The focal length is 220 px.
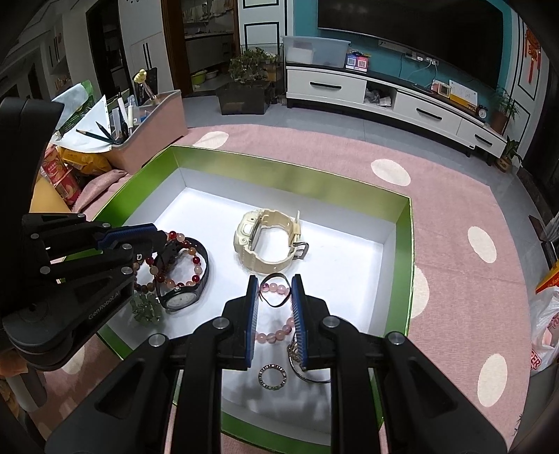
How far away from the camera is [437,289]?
180mm

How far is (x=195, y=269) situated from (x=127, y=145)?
0.880 ft

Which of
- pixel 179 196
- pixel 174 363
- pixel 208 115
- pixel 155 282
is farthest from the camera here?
pixel 208 115

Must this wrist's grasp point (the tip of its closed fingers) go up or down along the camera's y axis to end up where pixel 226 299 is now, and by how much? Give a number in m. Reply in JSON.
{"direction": "down", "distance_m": 0.031}

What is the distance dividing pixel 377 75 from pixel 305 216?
65.26 inches

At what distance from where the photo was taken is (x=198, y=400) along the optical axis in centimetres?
4.1

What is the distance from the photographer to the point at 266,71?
4.764ft

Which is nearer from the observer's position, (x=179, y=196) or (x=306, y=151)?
(x=179, y=196)

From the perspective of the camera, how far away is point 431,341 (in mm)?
147

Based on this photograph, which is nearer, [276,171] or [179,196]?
[276,171]

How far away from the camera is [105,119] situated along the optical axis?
0.974 feet

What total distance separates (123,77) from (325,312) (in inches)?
171.88

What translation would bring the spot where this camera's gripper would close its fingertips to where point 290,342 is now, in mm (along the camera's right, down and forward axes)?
(10, 60, 32)

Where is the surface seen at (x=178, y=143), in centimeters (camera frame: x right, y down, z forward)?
(-19.9, -16.9, 38.2)

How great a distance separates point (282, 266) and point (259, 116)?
1.566 metres

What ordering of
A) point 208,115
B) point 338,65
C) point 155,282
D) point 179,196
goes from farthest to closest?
point 208,115 > point 338,65 > point 179,196 > point 155,282

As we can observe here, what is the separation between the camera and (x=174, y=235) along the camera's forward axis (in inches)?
7.53

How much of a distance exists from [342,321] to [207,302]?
0.144 metres

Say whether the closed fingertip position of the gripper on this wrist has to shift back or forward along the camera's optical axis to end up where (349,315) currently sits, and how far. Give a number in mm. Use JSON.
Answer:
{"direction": "forward", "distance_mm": 44}

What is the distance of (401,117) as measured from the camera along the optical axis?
1292 millimetres

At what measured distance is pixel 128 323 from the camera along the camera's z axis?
0.163m

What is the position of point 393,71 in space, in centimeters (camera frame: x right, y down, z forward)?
(98.4, -130.8, 124.8)

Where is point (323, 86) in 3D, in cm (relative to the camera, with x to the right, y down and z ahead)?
(35.1, -104.0, 132.8)

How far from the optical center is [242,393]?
5.21 inches

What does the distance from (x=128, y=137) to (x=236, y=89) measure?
1.388 metres

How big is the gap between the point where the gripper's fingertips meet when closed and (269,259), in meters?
0.085

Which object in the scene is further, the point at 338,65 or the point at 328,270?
the point at 338,65
